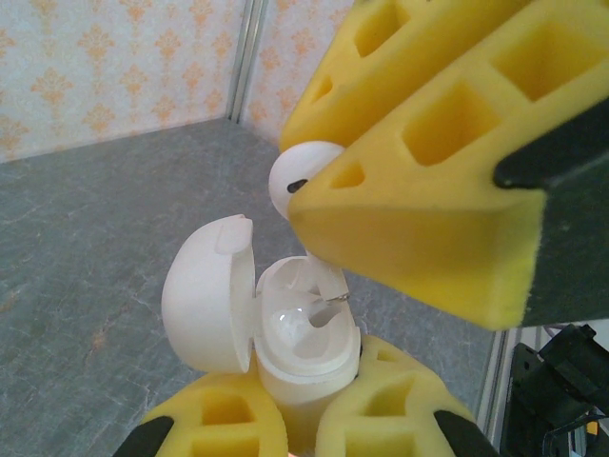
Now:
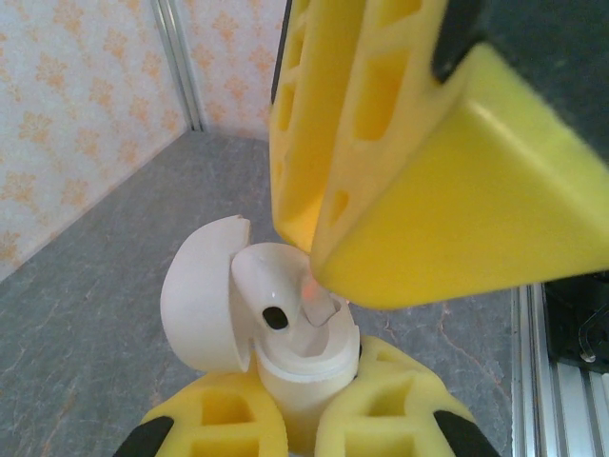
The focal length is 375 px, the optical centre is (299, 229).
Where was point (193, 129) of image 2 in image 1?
[230, 118]
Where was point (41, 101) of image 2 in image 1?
[113, 22]
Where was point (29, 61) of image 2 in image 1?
out of view
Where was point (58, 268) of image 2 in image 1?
[51, 178]
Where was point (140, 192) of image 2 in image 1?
[159, 148]
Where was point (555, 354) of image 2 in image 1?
[506, 452]
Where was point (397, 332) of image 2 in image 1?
hidden
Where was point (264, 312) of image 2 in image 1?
moved
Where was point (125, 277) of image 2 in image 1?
[114, 213]
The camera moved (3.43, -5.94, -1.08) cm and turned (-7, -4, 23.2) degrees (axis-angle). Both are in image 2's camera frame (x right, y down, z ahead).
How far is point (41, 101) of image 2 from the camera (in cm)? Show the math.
Same point in image 1: (113, 22)
Lens distortion: small
Without the rotation = (113, 22) rotated by (7, 4, -23.2) degrees = (57, 59)
Shift in y = 59 − 101 = -42 px
Pixels from centre = 59 − 229 = -170 px
Depth = (focal length × move down − pixels from centre × move ahead) ÷ shift = (375 × (-5.94) − (-170) × (-1.08)) ÷ (-42) = (-2227.5 − 183.6) ÷ (-42) = -2411.1 ÷ (-42) = 57.4 cm
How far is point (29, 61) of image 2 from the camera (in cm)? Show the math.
Same point in image 1: out of view, so can't triangulate
Depth ≈ 55.9 cm
